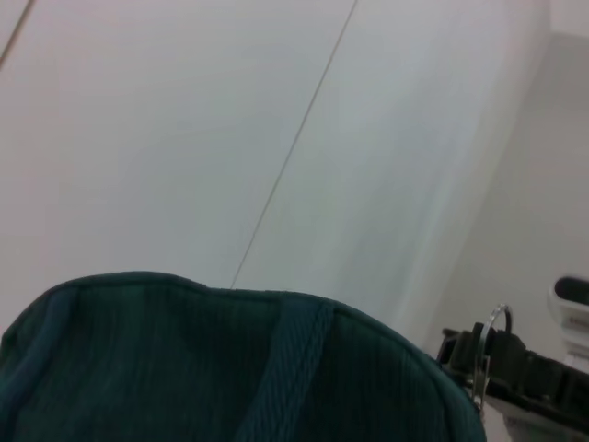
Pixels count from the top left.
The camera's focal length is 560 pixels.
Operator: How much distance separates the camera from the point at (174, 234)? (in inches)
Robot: ~22.1 in
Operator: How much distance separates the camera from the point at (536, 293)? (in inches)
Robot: ~54.7 in
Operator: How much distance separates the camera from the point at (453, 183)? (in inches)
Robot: ~48.8 in
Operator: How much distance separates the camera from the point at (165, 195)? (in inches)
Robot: ~20.9 in
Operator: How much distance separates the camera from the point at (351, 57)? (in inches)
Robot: ~28.5 in
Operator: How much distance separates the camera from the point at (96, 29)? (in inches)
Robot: ~16.5 in
